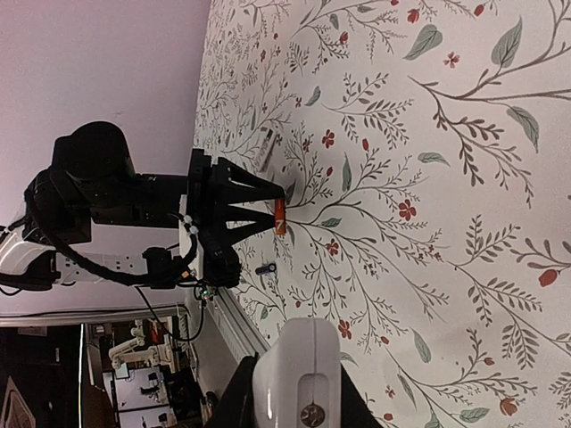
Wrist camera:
Checking the spot at pixel x=154, y=399 against the spot at pixel x=410, y=239, the farther from the camera turns out to be the spot at pixel x=154, y=399.
Relative to the spot at pixel x=335, y=321, the spot at pixel x=164, y=415 is further back by 274.9 centimeters.
Of the two, the spot at pixel x=538, y=343 and the spot at pixel x=153, y=234, the one nearest the camera is the spot at pixel x=538, y=343.
The distance separating the spot at pixel x=164, y=415 and the spot at pixel x=153, y=234 is roughly 350.2 centimeters.
